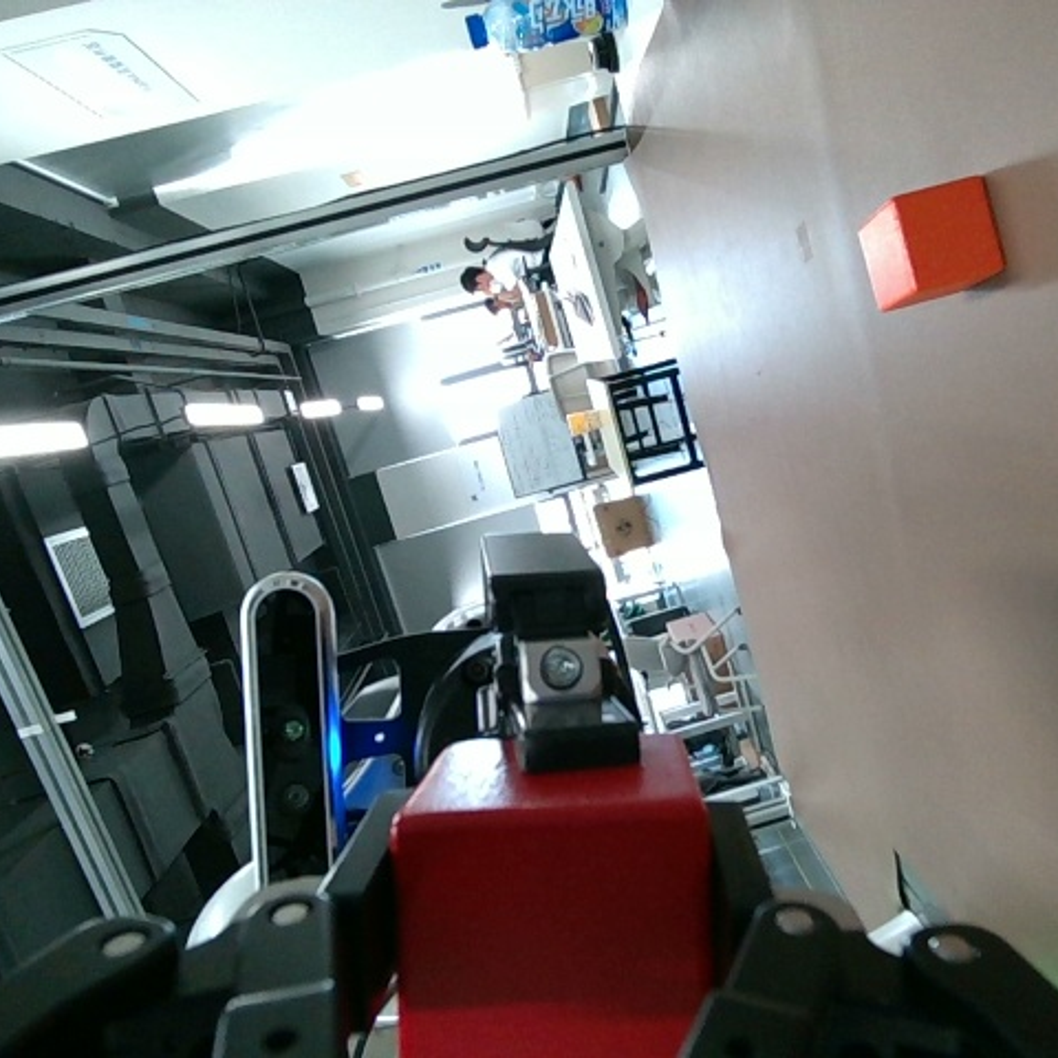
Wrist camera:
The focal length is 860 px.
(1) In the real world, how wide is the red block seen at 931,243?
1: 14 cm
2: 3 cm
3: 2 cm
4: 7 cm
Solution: 4
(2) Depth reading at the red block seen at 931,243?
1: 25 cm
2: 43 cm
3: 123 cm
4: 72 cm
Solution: 2
